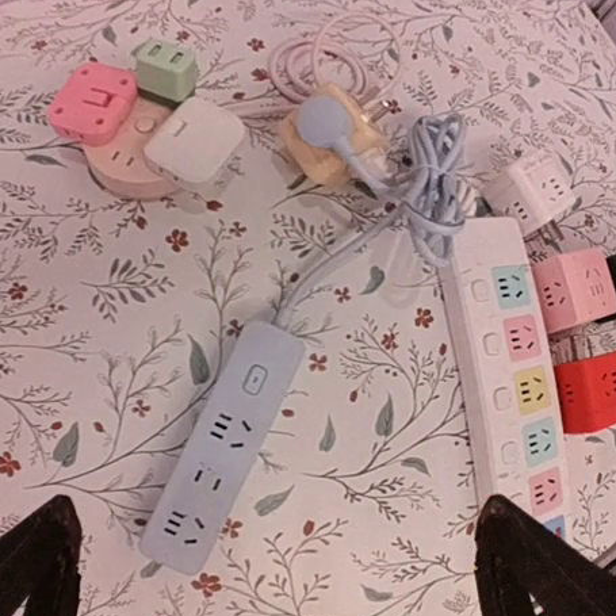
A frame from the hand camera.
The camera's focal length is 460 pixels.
Prompt: From the viewpoint of someone looking back toward the camera, is the pink cube at (90, 108) right of the cream cube socket at (322, 164)?
Response: yes

Prompt: In the camera image, the green cube at (165, 65) is present on which side of the cream cube-shaped socket at (532, 191): right or left?
Response: left

Prompt: If the cream cube-shaped socket at (532, 191) started tipping sideways toward the cream cube socket at (322, 164), which side of the cream cube-shaped socket at (532, 191), left or right as the camera sees it, would need a brace?
Response: left

